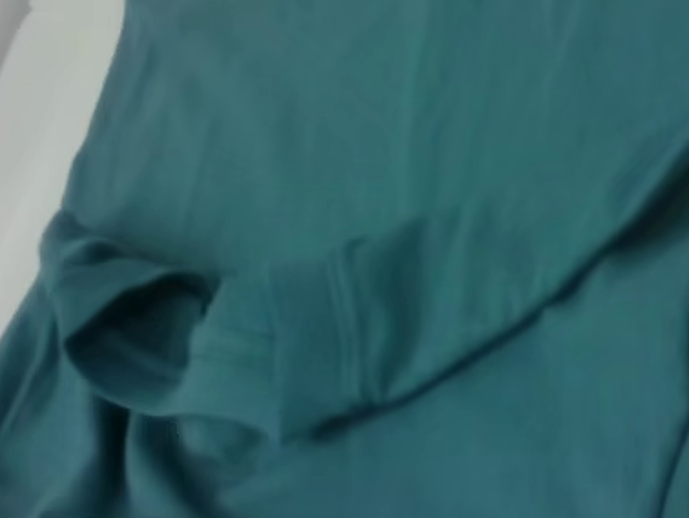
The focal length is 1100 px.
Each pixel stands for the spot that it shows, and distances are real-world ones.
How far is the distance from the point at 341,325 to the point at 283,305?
39 mm

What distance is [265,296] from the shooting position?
412 mm

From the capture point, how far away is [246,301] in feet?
1.39

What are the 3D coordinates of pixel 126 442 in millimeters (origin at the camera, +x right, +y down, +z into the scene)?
(-92, 78, 477)

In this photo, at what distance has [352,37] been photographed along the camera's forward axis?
0.46 metres

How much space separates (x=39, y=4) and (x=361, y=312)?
2.419 feet

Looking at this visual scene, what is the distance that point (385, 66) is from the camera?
42.1 centimetres

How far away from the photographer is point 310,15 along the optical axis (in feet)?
1.63

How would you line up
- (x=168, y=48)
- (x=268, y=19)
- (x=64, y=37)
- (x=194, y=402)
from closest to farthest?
(x=194, y=402)
(x=268, y=19)
(x=168, y=48)
(x=64, y=37)

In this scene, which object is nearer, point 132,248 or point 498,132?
point 498,132

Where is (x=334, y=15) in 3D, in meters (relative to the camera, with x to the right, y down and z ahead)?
(-0.004, -0.106, 0.478)

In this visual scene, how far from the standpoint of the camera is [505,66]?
14.15 inches

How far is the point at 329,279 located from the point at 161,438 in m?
0.12

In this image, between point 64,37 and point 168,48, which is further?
point 64,37

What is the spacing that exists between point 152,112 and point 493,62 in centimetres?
29.5

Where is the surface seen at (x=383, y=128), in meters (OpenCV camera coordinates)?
(0.014, -0.048, 0.406)

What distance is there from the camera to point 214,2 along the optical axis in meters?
0.60

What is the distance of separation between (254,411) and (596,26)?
0.18m

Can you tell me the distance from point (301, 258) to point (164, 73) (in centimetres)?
25.1

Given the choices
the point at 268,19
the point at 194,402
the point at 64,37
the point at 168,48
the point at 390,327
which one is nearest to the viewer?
the point at 390,327

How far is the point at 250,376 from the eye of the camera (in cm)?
40.4

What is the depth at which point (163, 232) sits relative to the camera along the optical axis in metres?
0.54
